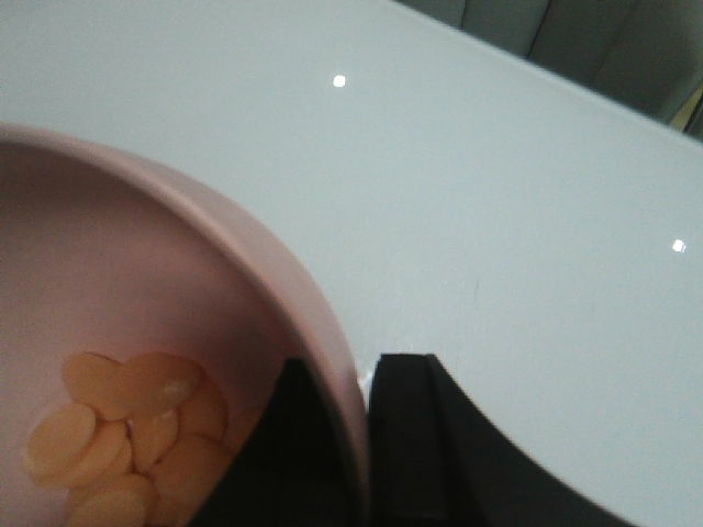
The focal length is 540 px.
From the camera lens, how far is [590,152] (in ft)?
1.73

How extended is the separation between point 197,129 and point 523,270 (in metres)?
0.32

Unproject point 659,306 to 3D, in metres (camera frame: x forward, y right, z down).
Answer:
(0.410, 0.234, 0.042)

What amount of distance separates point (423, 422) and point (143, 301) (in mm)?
90

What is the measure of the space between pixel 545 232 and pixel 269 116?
0.905ft

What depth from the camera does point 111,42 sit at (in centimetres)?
58.7

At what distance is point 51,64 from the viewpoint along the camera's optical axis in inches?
21.79

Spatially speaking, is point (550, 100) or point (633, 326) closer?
point (633, 326)

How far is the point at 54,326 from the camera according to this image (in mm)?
149

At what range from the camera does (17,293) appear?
14.3 centimetres

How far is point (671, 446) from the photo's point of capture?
34.0 centimetres

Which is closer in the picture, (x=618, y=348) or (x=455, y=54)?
(x=618, y=348)

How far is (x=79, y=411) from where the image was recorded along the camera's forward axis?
0.15 m

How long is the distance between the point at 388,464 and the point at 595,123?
0.56 meters

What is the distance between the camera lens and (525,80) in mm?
598

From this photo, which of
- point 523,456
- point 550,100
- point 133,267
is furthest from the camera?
point 550,100

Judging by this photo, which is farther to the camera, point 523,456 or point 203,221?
point 203,221

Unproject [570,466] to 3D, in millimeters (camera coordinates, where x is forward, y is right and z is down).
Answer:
(327, 133, 129)

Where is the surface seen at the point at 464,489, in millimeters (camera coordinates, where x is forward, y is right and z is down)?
(72, 15, 32)

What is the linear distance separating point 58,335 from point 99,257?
2.8 centimetres

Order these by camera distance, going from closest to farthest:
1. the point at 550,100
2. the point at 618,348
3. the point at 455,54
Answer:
the point at 618,348, the point at 550,100, the point at 455,54

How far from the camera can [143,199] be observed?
0.13m

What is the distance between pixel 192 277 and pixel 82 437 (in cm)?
5.4
